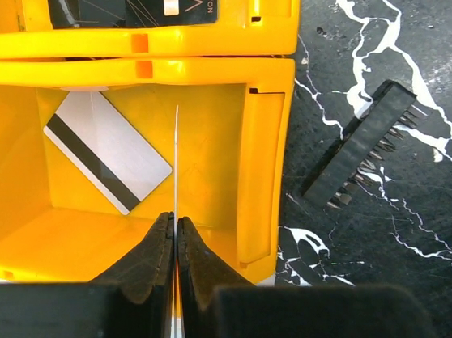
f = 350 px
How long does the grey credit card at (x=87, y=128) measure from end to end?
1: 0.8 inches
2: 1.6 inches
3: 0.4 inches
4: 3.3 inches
4
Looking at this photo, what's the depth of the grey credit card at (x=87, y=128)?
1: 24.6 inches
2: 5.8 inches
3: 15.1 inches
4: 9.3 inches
4
